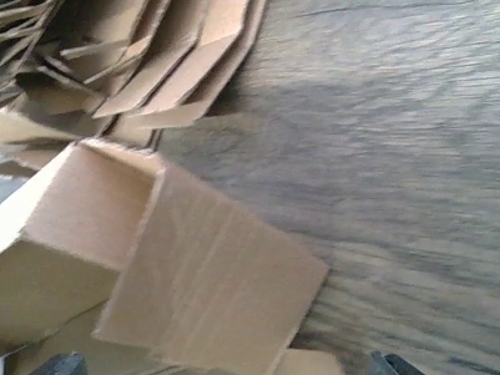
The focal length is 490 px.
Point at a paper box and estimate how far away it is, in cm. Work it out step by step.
Location: (111, 232)
Opposite edges: (105, 343), (144, 154)
Size in the image = sqrt((144 - 105)**2 + (343 - 154)**2) = 193 px
True size ~ 5.9 cm
Distance from the camera = focal length * true size / size in the image = 490 * 5.9 / 193 = 15.0 cm
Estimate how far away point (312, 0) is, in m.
0.244
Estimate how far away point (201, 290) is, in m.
0.154
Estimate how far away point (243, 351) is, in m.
0.177
